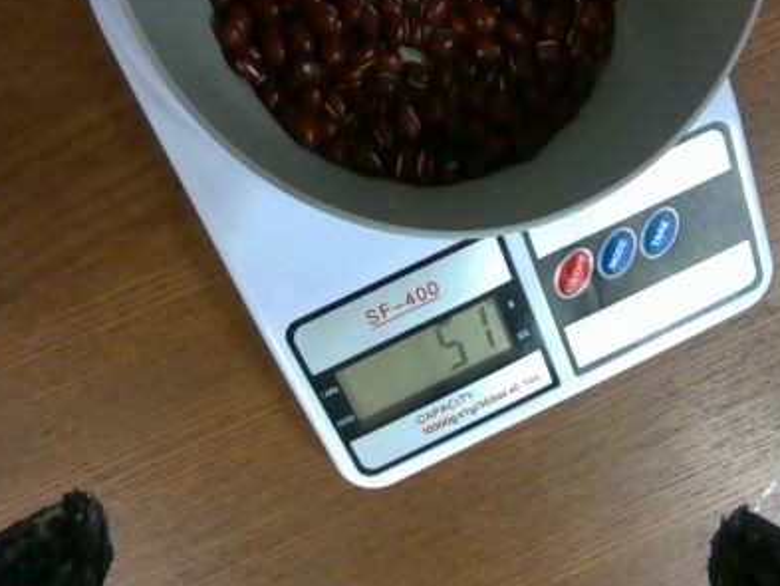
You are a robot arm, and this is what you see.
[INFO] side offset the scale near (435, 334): right by 0.2 inches
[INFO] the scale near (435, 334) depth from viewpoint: 7.5 inches
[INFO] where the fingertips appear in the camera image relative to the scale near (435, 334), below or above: below
